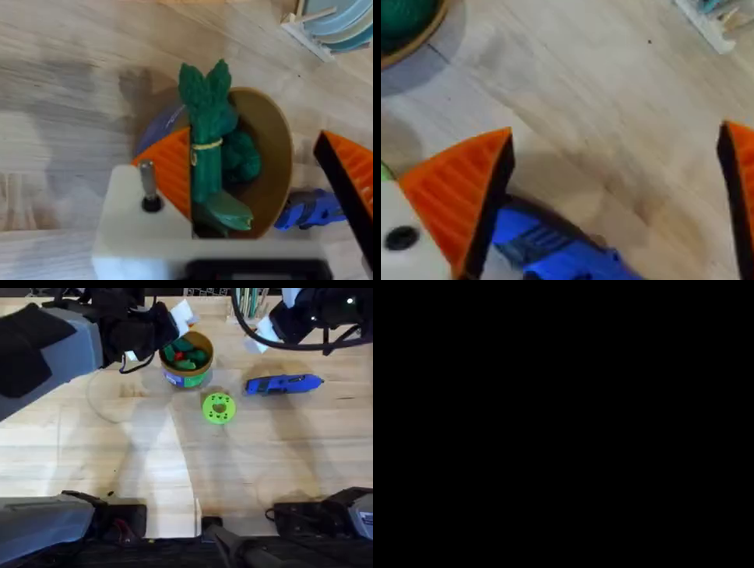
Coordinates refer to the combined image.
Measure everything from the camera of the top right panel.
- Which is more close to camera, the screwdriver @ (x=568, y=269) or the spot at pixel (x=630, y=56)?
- The screwdriver @ (x=568, y=269)
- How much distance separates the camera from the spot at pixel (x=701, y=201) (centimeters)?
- 43.6 cm
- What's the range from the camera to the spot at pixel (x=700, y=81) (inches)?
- 17.5 in
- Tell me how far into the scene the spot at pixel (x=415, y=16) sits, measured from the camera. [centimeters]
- 30.4 cm
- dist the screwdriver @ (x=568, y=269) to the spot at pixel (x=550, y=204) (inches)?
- 2.6 in
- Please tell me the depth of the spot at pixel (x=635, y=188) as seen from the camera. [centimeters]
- 41.8 cm
